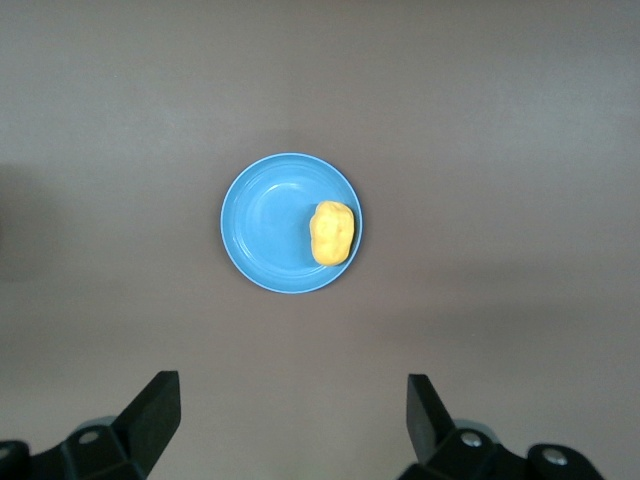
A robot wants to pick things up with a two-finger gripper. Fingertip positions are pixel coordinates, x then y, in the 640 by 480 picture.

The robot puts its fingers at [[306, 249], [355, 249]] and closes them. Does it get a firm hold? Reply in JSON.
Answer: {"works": true}

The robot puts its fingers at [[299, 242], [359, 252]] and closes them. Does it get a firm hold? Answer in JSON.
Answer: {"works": true}

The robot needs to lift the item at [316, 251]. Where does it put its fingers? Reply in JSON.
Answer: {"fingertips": [[303, 232], [360, 231]]}

